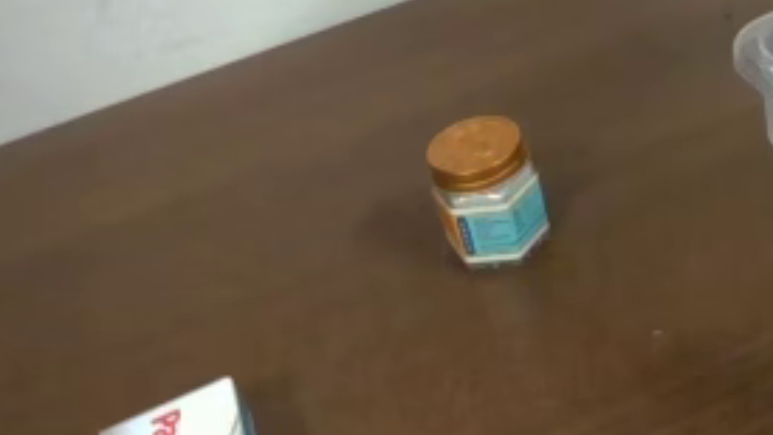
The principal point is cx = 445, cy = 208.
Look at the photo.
### The camera defines the axes x forward, y right, z down. What's the position of the gold lid relative to it in mm?
[368, 13, -23]

